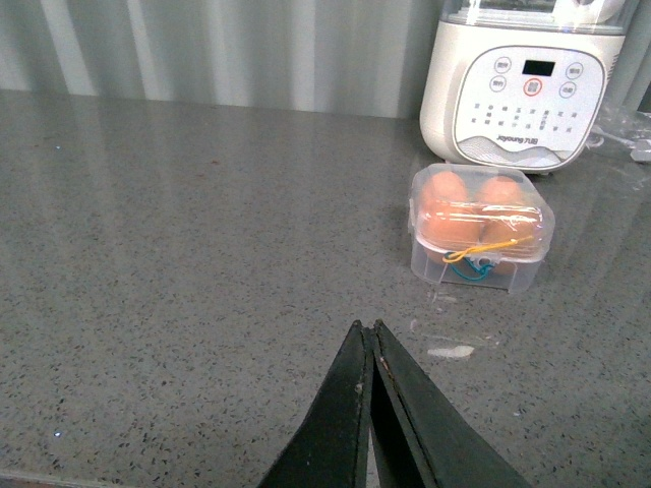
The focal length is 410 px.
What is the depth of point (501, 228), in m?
0.293
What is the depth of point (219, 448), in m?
0.199
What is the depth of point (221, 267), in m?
0.325
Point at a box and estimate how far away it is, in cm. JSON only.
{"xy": [482, 226], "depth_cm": 29.6}
